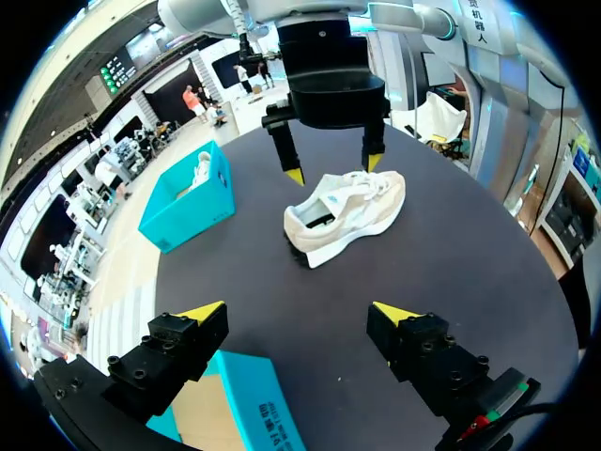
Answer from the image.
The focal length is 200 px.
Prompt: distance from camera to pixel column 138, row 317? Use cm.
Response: approximately 144.7 cm

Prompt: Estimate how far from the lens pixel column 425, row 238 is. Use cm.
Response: approximately 34.3 cm

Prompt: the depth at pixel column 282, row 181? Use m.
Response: approximately 0.589 m

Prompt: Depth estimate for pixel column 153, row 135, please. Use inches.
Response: approximately 211.7 in

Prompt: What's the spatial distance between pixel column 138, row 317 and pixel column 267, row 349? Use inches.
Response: approximately 83.7 in

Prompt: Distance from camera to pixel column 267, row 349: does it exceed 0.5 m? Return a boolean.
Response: false

